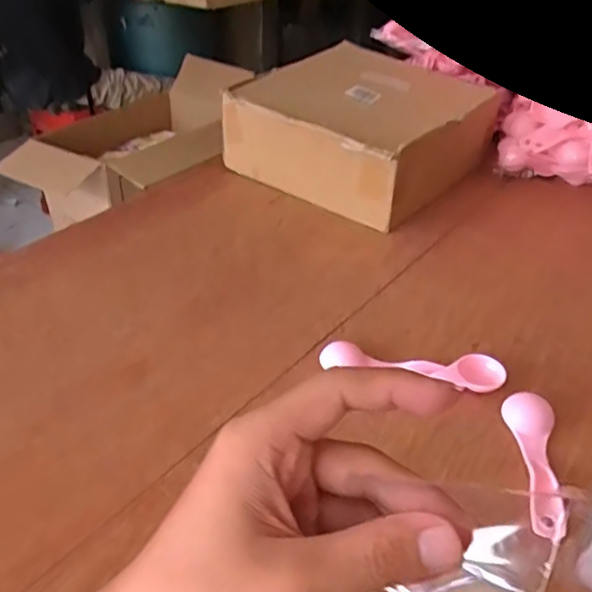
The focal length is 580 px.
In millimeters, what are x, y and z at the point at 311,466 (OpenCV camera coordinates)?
(6, 61, 210)

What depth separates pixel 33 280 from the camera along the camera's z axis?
563mm

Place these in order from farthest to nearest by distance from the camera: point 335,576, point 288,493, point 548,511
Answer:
1. point 548,511
2. point 288,493
3. point 335,576

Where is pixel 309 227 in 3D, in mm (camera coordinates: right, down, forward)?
(15, -78, 661)

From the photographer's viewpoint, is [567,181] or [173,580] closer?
[173,580]

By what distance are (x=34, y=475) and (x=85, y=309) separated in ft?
0.58

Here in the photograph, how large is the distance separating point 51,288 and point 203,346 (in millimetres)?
173

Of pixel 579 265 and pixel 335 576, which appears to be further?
pixel 579 265

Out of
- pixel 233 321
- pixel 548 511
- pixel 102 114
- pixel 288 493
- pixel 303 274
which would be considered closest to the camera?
pixel 288 493

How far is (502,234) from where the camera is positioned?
0.65 metres

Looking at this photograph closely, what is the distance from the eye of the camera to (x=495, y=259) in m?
0.61

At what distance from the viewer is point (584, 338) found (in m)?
0.51

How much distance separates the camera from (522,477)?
384mm

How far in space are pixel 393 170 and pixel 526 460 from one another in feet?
1.06

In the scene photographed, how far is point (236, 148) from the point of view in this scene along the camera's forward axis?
29.51 inches

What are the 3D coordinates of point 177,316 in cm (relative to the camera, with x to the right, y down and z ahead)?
(-10.6, 1.9, 52.1)

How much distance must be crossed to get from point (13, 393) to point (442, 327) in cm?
35.4

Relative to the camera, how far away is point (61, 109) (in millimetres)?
2628

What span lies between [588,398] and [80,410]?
38.2 centimetres

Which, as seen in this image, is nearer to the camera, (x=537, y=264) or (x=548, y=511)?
(x=548, y=511)

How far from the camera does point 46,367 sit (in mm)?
457

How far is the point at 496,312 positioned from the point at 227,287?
0.834ft

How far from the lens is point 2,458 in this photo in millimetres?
387
